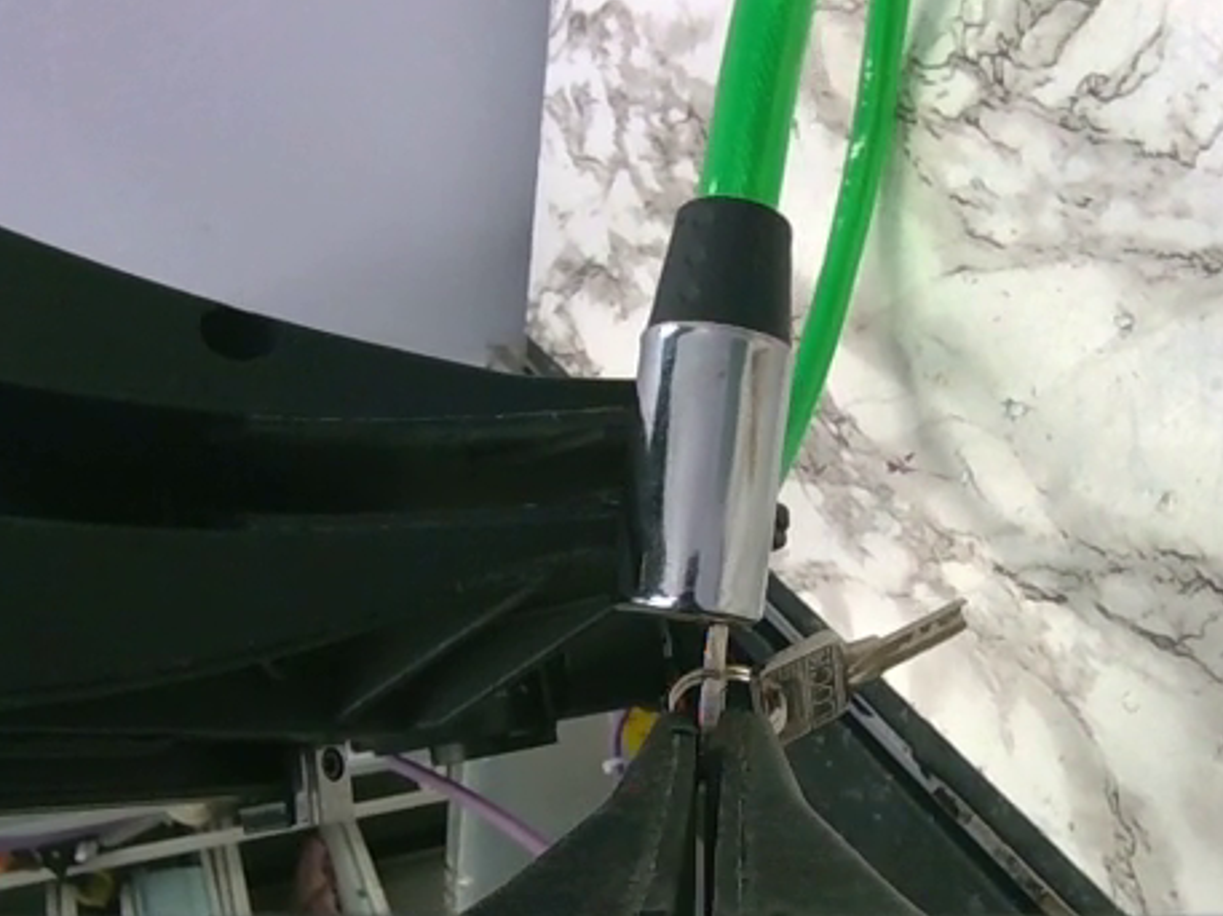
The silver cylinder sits 14 cm from the camera.
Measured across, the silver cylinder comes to 2 cm.
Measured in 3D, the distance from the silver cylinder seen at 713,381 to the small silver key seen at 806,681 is 5 cm.
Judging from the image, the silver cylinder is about 4 cm long.
